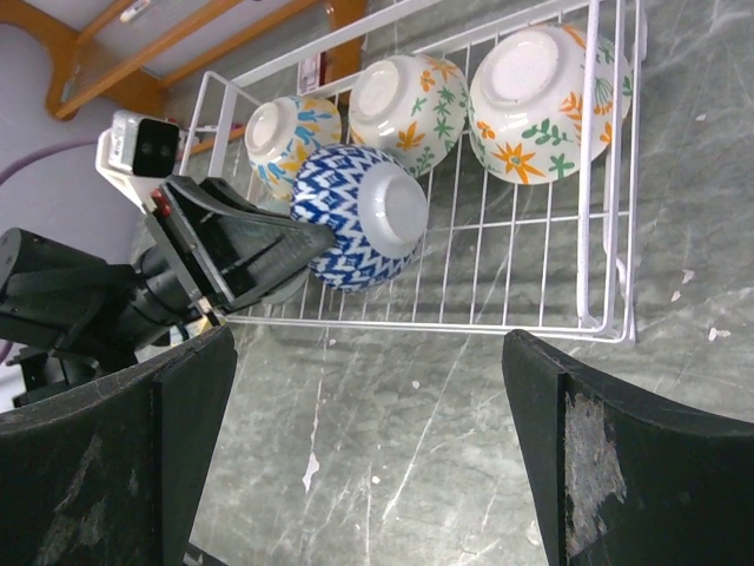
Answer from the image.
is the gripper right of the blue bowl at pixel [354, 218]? yep
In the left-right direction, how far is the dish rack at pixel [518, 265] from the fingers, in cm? right by 11.2 cm
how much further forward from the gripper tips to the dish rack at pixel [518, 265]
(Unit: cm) around 17.0 cm
